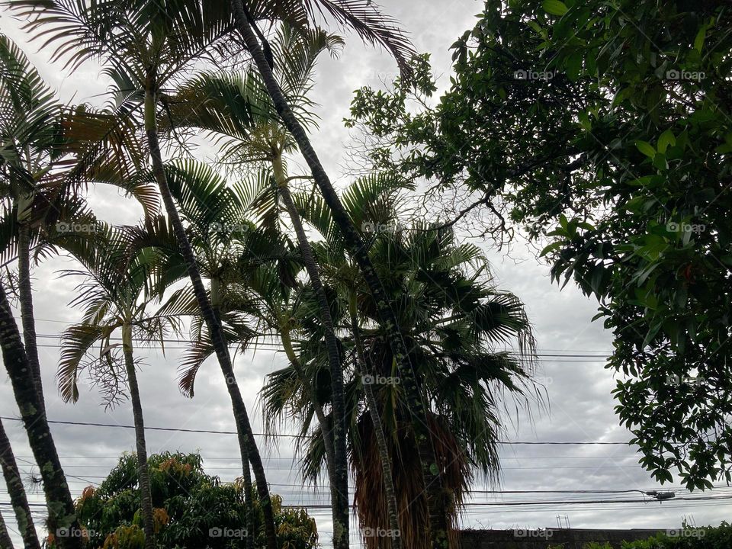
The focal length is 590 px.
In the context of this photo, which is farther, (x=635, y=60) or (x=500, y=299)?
(x=500, y=299)

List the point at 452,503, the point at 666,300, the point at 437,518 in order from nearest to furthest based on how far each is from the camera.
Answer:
the point at 666,300, the point at 437,518, the point at 452,503

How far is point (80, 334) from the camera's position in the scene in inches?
343

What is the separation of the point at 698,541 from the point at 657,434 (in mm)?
3610

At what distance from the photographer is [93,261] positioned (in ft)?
25.5

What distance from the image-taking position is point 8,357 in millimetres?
4129

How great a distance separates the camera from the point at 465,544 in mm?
10766

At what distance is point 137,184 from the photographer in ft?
24.5

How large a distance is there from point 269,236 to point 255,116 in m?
1.63

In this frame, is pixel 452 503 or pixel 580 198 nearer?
pixel 580 198

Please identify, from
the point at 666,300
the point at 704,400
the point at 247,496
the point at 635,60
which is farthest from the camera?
the point at 247,496

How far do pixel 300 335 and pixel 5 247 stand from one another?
4.46 meters

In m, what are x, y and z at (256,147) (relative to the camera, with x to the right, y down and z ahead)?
(-1.39, -1.61, 7.52)

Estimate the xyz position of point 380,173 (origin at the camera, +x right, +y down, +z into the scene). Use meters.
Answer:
(0.19, -1.36, 7.96)

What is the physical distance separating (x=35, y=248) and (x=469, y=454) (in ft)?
22.5

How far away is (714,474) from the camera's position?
5.25 m

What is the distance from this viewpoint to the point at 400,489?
894cm

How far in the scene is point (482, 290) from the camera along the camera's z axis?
974cm

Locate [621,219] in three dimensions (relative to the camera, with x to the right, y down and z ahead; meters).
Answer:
(2.27, -0.49, 5.26)

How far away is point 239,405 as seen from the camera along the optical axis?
20.8 ft

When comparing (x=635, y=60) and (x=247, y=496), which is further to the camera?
(x=247, y=496)

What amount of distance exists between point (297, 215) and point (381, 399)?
10.9ft

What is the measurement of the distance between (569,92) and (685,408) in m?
3.28
